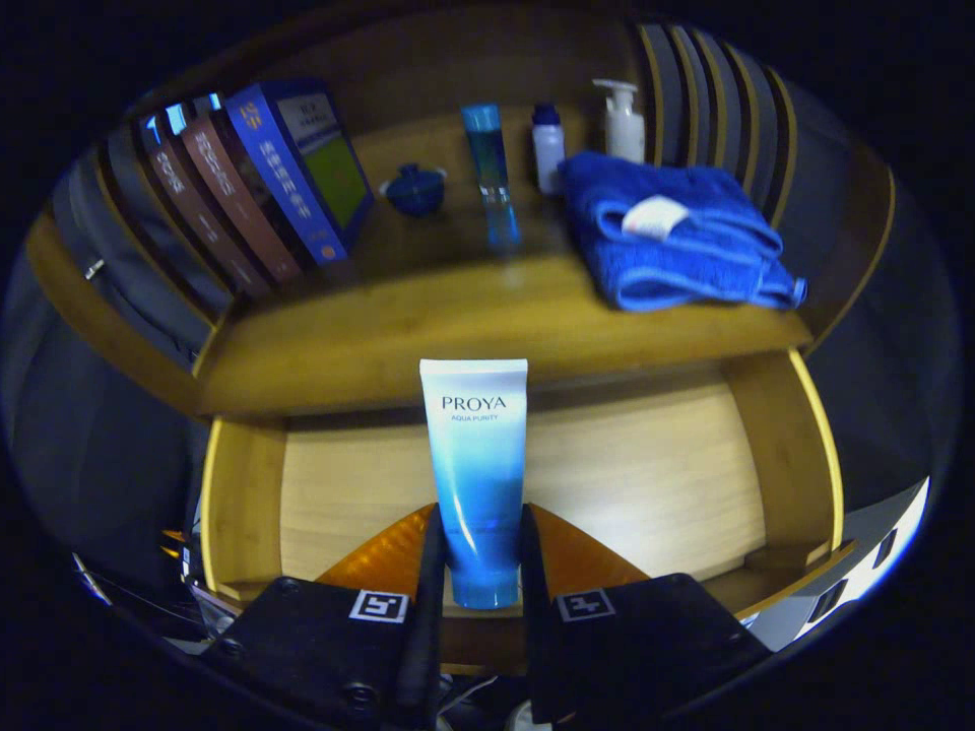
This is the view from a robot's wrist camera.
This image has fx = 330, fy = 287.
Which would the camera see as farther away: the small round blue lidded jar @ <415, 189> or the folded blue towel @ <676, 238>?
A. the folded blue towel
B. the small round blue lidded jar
B
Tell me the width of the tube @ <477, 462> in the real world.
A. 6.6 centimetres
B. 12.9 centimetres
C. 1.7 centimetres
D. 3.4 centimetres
D
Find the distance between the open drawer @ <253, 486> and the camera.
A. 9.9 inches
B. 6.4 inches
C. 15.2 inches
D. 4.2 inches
A
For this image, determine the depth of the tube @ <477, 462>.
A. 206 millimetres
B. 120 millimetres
B
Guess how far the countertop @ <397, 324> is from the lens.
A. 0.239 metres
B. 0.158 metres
A
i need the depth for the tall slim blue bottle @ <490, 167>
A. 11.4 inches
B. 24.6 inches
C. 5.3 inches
A
